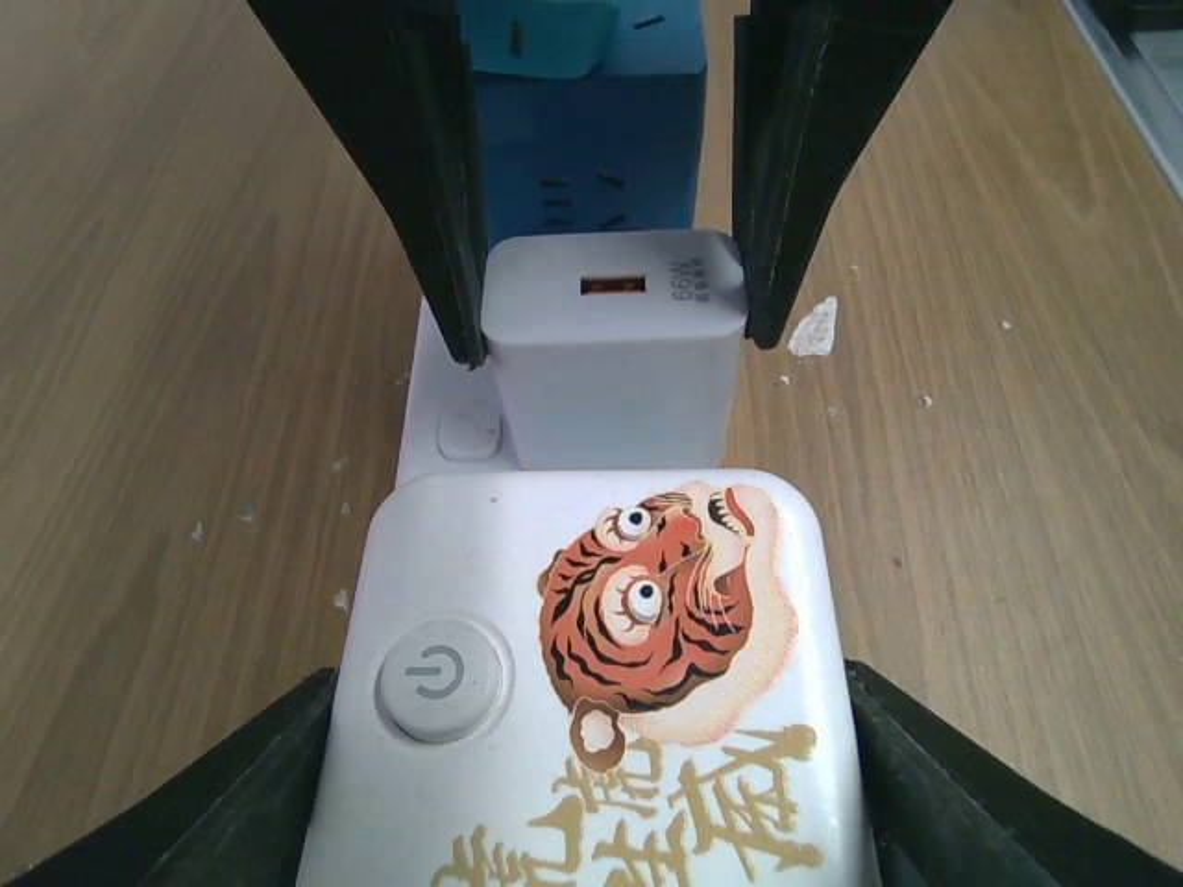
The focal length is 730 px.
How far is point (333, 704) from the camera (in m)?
0.083
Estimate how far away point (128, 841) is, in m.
0.057
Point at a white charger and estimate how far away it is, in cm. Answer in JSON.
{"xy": [614, 328], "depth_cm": 13.3}
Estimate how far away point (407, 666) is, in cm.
7.8
